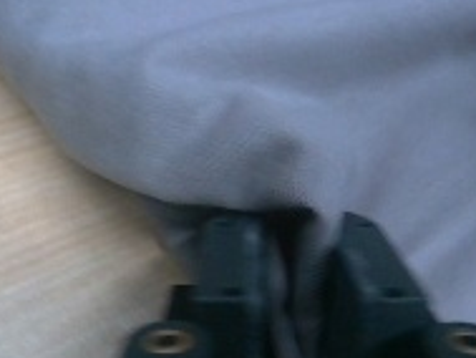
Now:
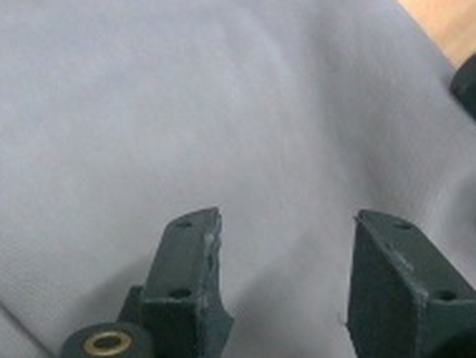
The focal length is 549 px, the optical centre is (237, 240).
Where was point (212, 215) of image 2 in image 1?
moved
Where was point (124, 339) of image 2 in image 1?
on the gripper
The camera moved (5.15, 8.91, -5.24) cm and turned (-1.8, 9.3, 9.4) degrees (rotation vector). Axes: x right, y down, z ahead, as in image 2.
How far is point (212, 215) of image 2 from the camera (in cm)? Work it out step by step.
Same point in image 1: it moved, so can't triangulate
Depth by eye ≈ 9.7 cm
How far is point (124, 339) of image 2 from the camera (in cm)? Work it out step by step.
Same point in image 1: it moves with the camera, so can't triangulate
Depth by eye ≈ 7.0 cm
